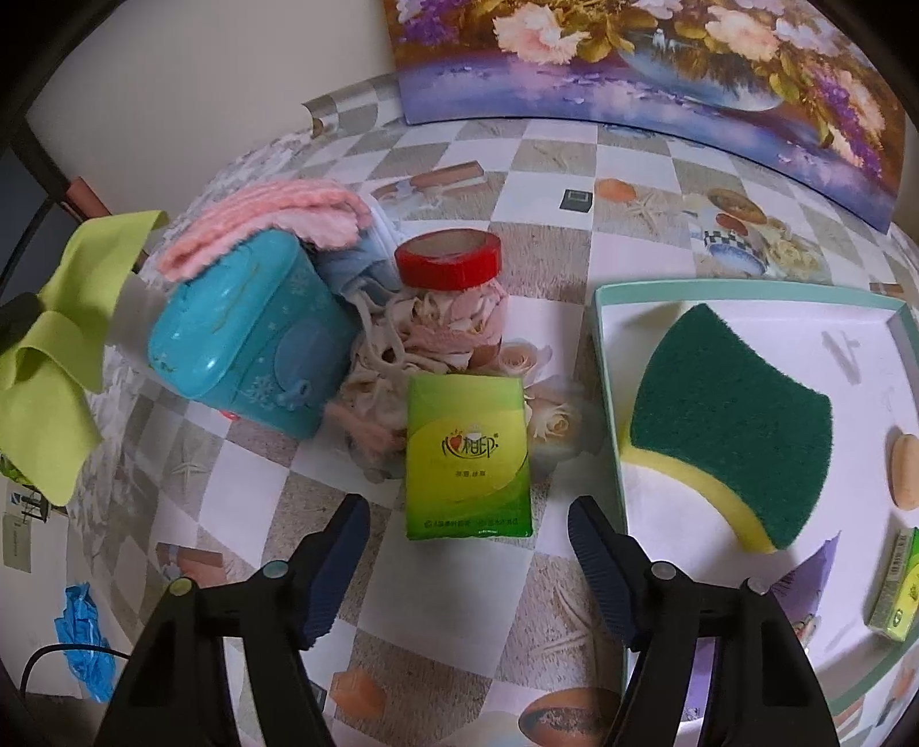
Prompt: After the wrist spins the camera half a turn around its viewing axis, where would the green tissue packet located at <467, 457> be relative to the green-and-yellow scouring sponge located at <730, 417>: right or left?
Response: right

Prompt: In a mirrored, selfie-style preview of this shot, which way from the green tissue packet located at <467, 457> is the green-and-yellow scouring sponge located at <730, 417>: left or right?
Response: left

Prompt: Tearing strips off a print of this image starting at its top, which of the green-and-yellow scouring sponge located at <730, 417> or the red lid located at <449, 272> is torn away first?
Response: the red lid

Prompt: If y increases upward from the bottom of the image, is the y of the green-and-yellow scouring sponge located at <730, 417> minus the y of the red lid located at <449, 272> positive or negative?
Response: negative

